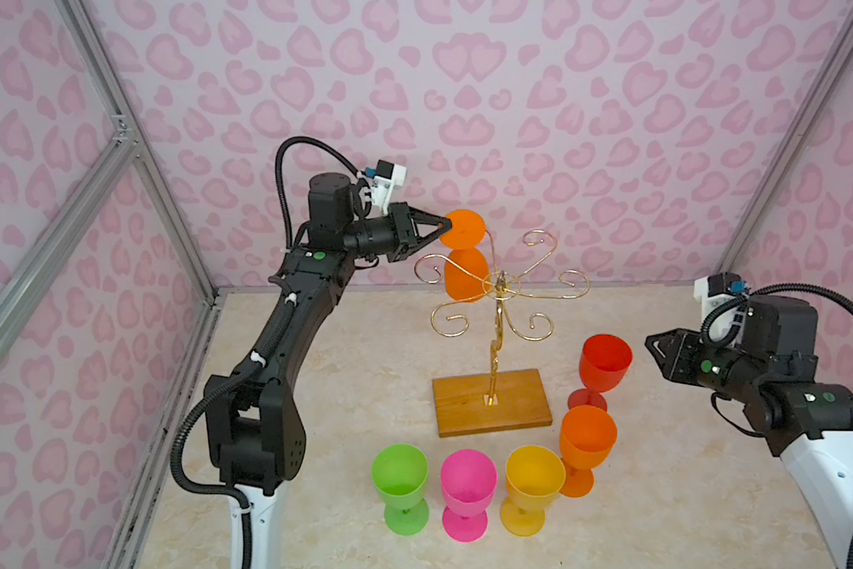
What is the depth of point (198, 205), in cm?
109.0
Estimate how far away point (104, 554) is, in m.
0.898
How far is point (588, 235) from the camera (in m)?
1.165
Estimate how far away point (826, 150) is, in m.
0.926
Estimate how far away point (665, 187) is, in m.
1.070
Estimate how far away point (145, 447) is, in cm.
102.6
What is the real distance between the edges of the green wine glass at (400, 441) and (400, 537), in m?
0.199
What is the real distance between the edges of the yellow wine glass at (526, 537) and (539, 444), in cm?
19.6
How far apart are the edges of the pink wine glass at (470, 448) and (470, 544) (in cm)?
19.8
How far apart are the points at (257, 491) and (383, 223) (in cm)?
40.8
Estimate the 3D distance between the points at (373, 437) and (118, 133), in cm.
69.0
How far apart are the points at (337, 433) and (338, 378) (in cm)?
12.8
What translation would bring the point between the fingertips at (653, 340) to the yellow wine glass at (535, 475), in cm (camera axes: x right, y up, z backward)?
-16.4, -20.3, -3.4
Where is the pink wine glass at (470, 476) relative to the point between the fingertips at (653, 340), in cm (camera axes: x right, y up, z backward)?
-26.1, -20.9, -5.1
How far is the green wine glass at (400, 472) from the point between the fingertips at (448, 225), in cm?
39.4
